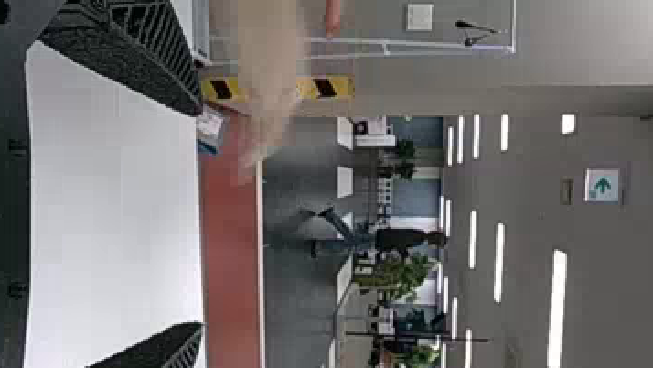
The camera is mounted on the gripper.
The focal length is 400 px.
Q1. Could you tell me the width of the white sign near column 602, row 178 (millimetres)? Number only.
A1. 221

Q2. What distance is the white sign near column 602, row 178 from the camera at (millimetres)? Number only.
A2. 2795

